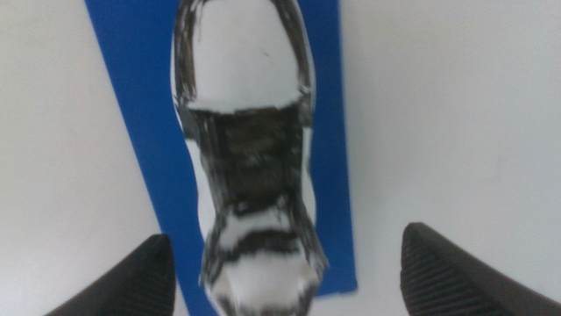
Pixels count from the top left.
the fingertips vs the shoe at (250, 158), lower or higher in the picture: Lower.
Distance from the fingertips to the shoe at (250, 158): 1.3 inches.
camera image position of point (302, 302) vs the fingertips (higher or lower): Lower.
